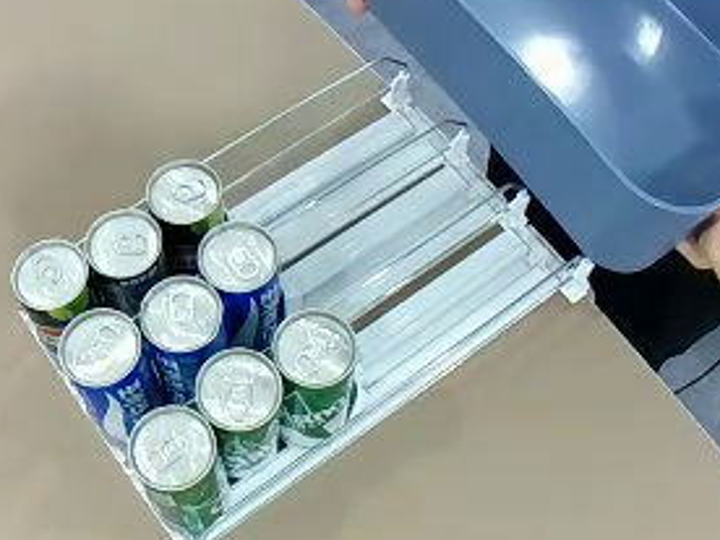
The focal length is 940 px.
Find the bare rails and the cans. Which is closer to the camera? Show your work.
Bare rails: pixel (405, 228), depth ≈ 75.2 cm
Cans: pixel (183, 343), depth ≈ 56.5 cm
Comparison: 56.5 < 75.2
Closer: cans
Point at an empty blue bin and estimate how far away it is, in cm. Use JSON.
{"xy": [614, 1], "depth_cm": 58.0}
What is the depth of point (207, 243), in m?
0.594
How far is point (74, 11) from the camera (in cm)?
85.1
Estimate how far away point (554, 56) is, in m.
0.567
